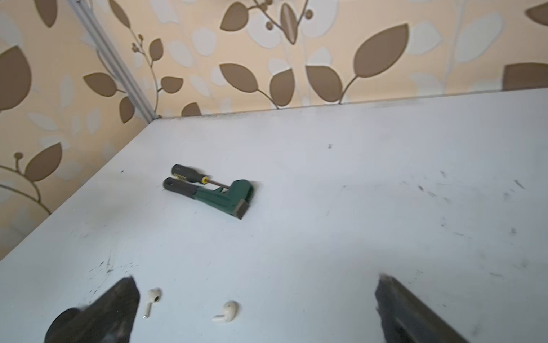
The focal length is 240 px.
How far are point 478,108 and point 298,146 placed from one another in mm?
294

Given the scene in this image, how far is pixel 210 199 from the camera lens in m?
0.427

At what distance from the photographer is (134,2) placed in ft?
1.870

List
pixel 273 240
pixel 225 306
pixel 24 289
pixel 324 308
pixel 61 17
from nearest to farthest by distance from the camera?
1. pixel 324 308
2. pixel 225 306
3. pixel 273 240
4. pixel 24 289
5. pixel 61 17

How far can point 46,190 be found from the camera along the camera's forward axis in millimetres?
610

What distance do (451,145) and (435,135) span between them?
0.098 ft

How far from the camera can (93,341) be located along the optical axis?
7.3cm

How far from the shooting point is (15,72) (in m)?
0.529

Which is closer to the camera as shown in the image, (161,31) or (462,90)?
(462,90)

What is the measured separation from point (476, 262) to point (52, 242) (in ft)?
2.408

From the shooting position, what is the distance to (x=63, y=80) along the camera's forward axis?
2.028 feet

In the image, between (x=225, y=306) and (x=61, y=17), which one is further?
(x=61, y=17)

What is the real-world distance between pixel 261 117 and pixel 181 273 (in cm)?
38.3

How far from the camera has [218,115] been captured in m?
0.703

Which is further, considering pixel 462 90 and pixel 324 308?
pixel 462 90

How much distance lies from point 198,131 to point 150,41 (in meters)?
0.272

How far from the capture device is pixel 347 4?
0.433m

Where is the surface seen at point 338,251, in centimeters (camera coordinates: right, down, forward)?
(7.8, 9.0, 31.3)

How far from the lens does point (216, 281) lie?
0.330 m

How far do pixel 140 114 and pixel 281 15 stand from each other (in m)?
0.628

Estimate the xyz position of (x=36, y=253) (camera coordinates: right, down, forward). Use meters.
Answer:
(-0.518, 0.166, 0.494)

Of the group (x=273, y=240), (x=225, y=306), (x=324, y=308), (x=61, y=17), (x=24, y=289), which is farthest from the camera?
(x=61, y=17)

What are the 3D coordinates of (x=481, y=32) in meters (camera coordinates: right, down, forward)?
(0.329, -0.208, 0.402)
